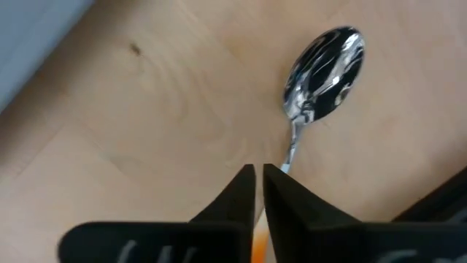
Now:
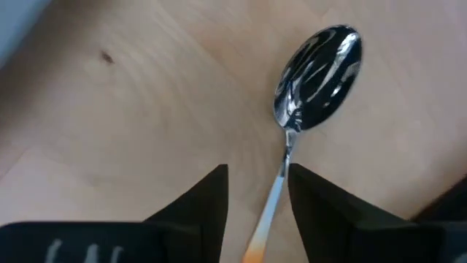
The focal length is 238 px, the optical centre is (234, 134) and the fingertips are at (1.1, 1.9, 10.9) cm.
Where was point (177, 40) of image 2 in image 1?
[199, 36]
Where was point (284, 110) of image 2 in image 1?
[293, 102]
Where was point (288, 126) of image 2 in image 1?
[296, 116]
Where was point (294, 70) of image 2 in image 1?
[303, 65]
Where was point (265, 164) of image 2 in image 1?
[273, 152]
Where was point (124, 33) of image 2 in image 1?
[152, 28]
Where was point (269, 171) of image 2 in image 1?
[276, 159]
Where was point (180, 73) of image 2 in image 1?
[200, 66]
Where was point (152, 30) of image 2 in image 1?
[178, 26]
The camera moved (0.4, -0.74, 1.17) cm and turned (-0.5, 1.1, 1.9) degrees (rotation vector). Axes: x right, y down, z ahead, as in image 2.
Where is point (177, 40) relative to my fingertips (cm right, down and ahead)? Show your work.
Same point in image 1: (199, 36)
Lens distortion: small
Without the rotation = (199, 36) rotated by (0.5, -1.1, -1.9) degrees = (191, 35)
Parallax in x = 191 - 177 = 14 px
Pixels from centre = 191 - 234 = -43 px
Depth = (focal length × move right - pixels from centre × move ahead) / parallax = (238 × 0.4 - (-43) × 1.17) / 14 = (95.2 - (-50.31)) / 14 = 145.51 / 14 = 10.4 cm
Right of the camera = (x - centre x) × depth / focal length = (177 - 234) × 10.4 / 238 = -2.5 cm
Down from the camera = (y - centre y) × depth / focal length = (40 - 134) × 10.4 / 238 = -4.1 cm
Offset = (right, down, depth) - fingertips = (-2.5, -4.1, 10.4) - (1.1, 1.9, 10.9) = (-3.6, -6.0, -0.5) cm
If I closed now, would that point be between the fingertips? no
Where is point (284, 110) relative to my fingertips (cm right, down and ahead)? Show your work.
Same point in image 1: (293, 102)
Lens distortion: small
Without the rotation = (293, 102) rotated by (0.5, -1.1, -1.9) degrees = (287, 98)
Parallax in y = 98 - 110 = -12 px
Pixels from centre = 98 - 134 = -36 px
Depth = (focal length × move down - pixels from centre × move ahead) / parallax = (238 × (-0.74) - (-36) × 1.17) / (-12) = (-176.12 - (-42.12)) / (-12) = -134 / (-12) = 11.2 cm
Right of the camera = (x - centre x) × depth / focal length = (284 - 234) × 11.2 / 238 = 2.4 cm
Down from the camera = (y - centre y) × depth / focal length = (110 - 134) × 11.2 / 238 = -1.1 cm
Offset = (right, down, depth) - fingertips = (2.4, -1.1, 11.2) - (1.1, 1.9, 10.9) = (1.3, -3.0, 0.3) cm
If I closed now, would that point be between the fingertips? no
